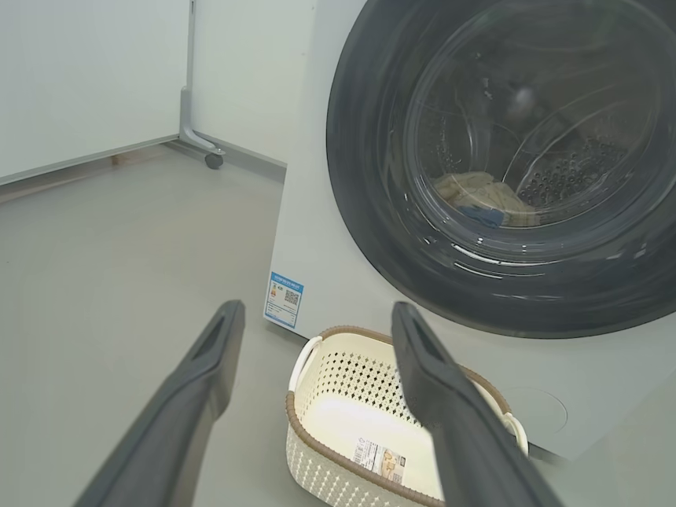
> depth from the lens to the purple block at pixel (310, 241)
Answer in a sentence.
No purple block in view, so I can't say.
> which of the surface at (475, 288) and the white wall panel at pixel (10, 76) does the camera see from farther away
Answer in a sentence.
The white wall panel at pixel (10, 76) is the farther one.
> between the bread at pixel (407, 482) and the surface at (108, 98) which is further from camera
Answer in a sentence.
I'd need a view that shows the bread, and this one doesn't.
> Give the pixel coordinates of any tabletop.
I'd need a view that shows the tabletop, and this one doesn't.
